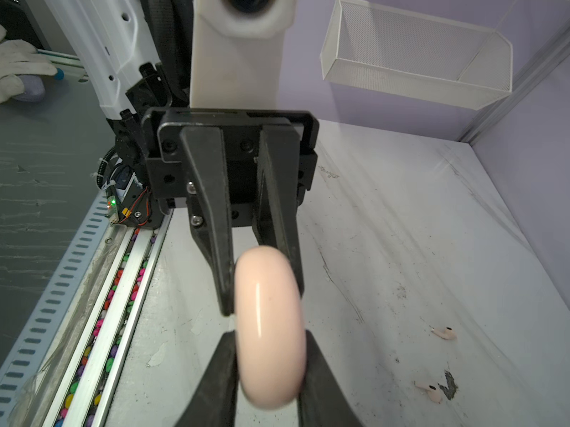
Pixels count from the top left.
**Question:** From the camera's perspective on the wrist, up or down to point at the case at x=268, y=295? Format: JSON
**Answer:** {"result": "up"}

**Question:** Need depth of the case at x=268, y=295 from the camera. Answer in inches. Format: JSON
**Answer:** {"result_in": 2.8}

